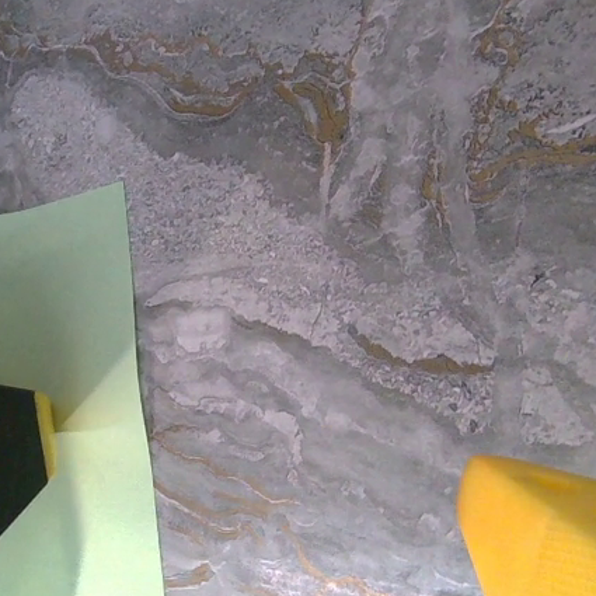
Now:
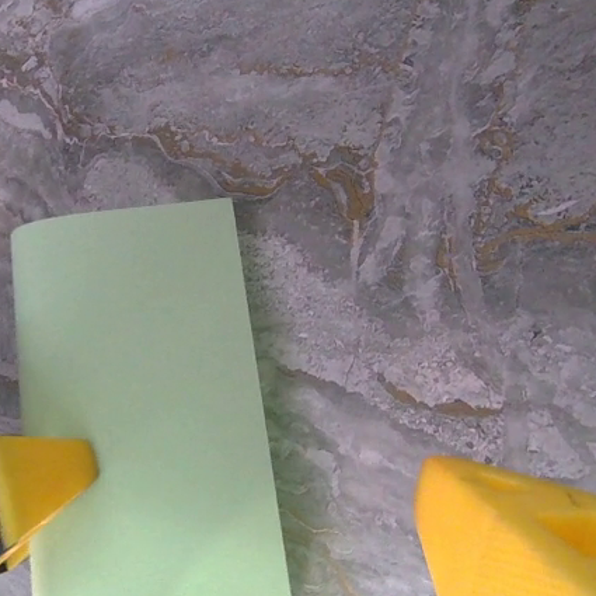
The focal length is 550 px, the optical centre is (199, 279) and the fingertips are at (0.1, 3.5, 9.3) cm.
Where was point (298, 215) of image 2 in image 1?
[259, 138]
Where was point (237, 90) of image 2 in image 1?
out of view
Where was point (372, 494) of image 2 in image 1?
[338, 461]
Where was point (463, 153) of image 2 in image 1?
[459, 59]
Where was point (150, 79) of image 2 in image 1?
out of view
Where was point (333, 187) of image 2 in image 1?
[300, 103]
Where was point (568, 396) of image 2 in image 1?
[572, 350]
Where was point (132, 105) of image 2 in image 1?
[66, 10]
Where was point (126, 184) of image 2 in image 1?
[61, 106]
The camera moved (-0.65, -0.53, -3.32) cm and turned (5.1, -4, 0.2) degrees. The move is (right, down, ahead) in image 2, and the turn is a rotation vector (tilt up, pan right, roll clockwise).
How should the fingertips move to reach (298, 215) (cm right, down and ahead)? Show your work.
Match in image 1: (259, 138)
Lens distortion: small
Corrected for the turn = (259, 138) rotated by (-5.1, 4, -0.2) degrees = (296, 188)
Parallax in y = 188 - 215 = -27 px
Pixels from centre = 188 - 279 = -91 px
Depth = (focal length × move down - pixels from centre × move ahead) / parallax = (550 × (-0.53) - (-91) × (-3.32)) / (-27) = (-291.5 - 302.12) / (-27) = -593.62 / (-27) = 22.0 cm
Right of the camera = (x - centre x) × depth / focal length = (298 - 199) × 22.0 / 550 = 4.0 cm
Down from the camera = (y - centre y) × depth / focal length = (215 - 279) × 22.0 / 550 = -2.6 cm
Offset = (right, down, depth) - fingertips = (4.0, -2.6, 22.0) - (0.1, 3.5, 9.3) = (3.9, -6.1, 12.7) cm
If I closed now, would that point be between the fingertips? no
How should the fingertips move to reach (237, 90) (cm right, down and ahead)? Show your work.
Match in image 1: out of view, so can't triangulate
Depth ≈ 24.1 cm
Right of the camera = (x - centre x) × depth / focal length = (237 - 199) × 24.1 / 550 = 1.7 cm
Down from the camera = (y - centre y) × depth / focal length = (90 - 279) × 24.1 / 550 = -8.3 cm
Offset = (right, down, depth) - fingertips = (1.7, -8.3, 24.1) - (0.1, 3.5, 9.3) = (1.6, -11.8, 14.8) cm
If I closed now, would that point be between the fingertips? no
